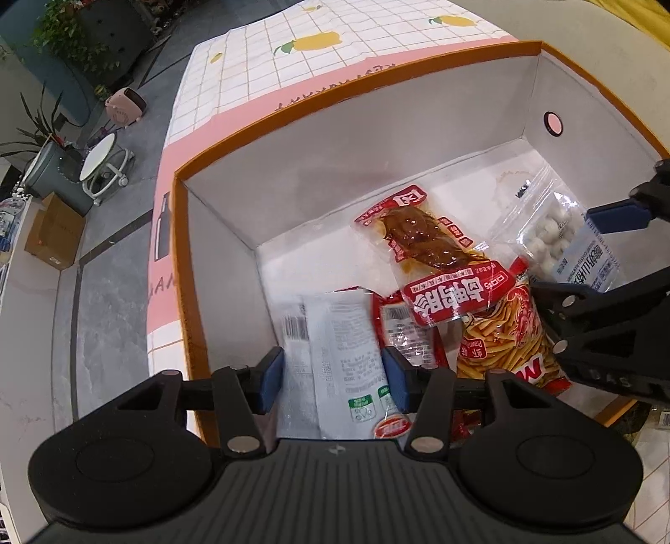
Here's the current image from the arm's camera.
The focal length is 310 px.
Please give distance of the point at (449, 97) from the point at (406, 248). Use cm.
11.8
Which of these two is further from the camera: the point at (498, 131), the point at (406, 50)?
point at (406, 50)
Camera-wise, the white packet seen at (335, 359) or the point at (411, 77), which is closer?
white packet seen at (335, 359)
